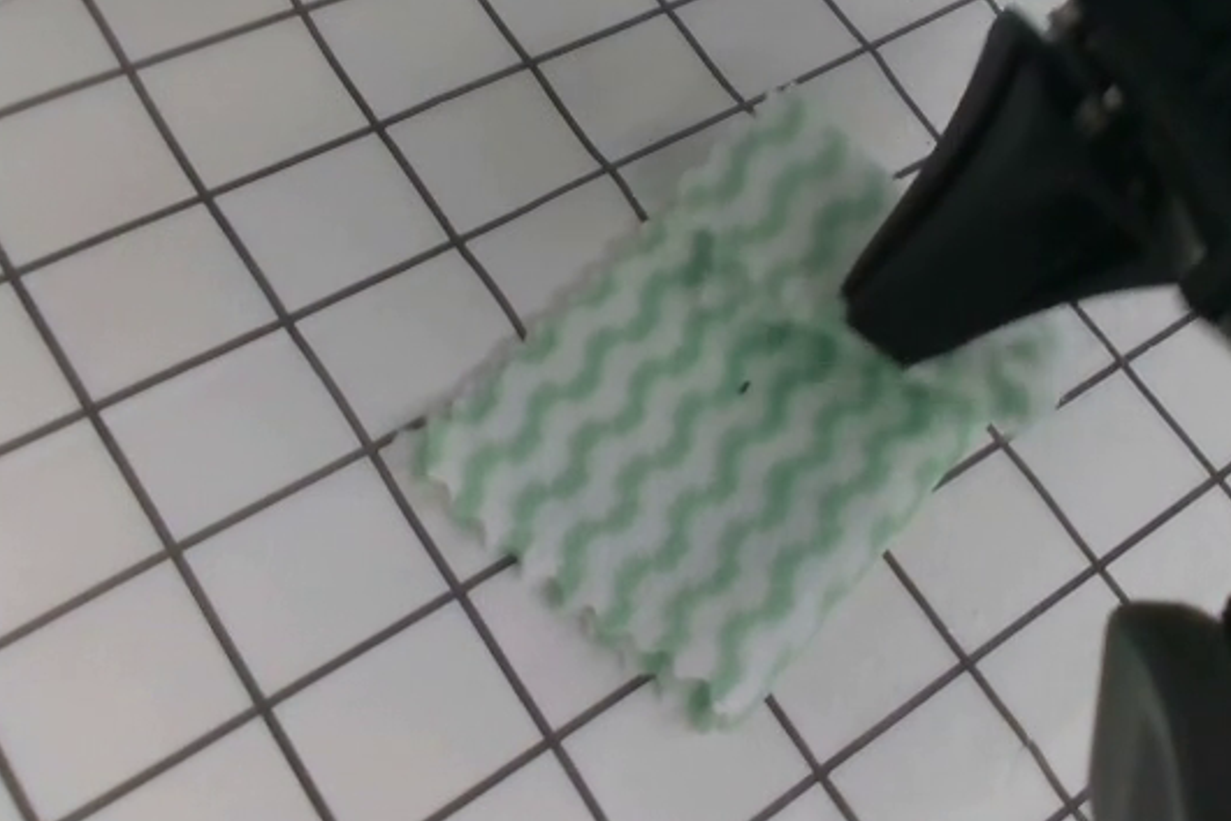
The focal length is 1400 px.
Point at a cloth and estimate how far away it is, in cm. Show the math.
Pixel: (694, 455)
Endpoints: (600, 269), (884, 546)
Size in the image = √((884 − 600)² + (546 − 269)²) = 397 px
Physical size ≈ 10.2 cm
Depth = focal length × physical size / size in the image = 1400 × 10.2 / 397 = 36.0 cm
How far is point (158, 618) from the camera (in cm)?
30.4
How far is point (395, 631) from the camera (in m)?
0.314
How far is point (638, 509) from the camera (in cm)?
33.6
